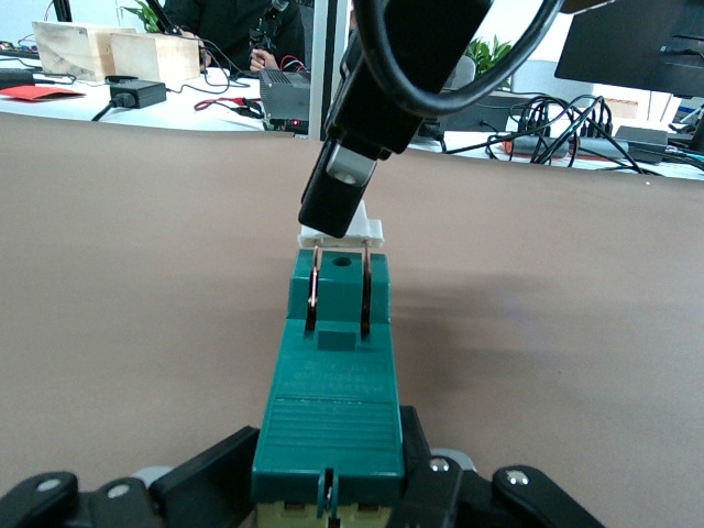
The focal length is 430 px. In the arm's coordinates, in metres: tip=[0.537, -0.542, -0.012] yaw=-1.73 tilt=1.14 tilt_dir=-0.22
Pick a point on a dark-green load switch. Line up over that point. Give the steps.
Dark-green load switch: at (330, 396)
Going straight down, the gripper lands at: (328, 429)
Offset right in the image ~ -0.002 m
Offset up in the image ~ -0.013 m, after correcting for the viewing angle (in raw pixels, the point is above the landing spot)
Image right, in the arm's axes = (cos(yaw), sin(yaw)) = (cos(-1.73), sin(-1.73)) = (-0.159, -0.987)
Image up, in the arm's axes = (-sin(yaw), cos(yaw)) = (0.987, -0.159)
Move = offset right * image right + offset up * image up = -0.002 * (-0.159, -0.987) + (-0.013) * (0.987, -0.159) = (-0.013, 0.004) m
Goal = tip + move = (0.537, -0.542) + (-0.013, 0.004) = (0.524, -0.538) m
Distance to move = sqrt((-0.013)**2 + 0.004**2) = 0.014 m
Already lined up (within 0.02 m)? 0.014 < 0.02, so yes
